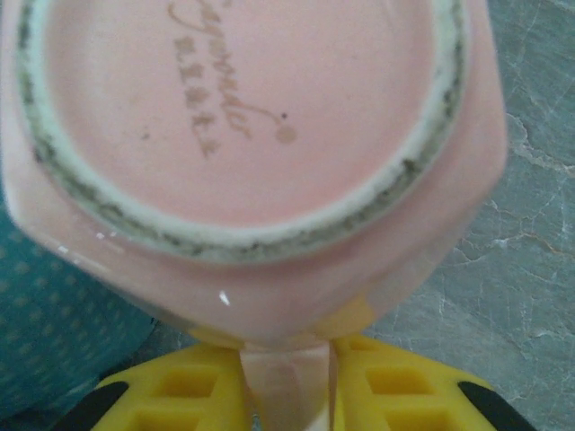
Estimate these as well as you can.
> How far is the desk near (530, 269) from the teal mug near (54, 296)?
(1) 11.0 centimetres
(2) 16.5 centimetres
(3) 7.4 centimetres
(2)
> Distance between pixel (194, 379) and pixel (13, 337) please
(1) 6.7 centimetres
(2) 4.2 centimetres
(2)
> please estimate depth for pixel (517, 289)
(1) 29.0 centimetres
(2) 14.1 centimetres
(2)
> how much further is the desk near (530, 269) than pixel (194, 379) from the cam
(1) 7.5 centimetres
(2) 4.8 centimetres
(1)
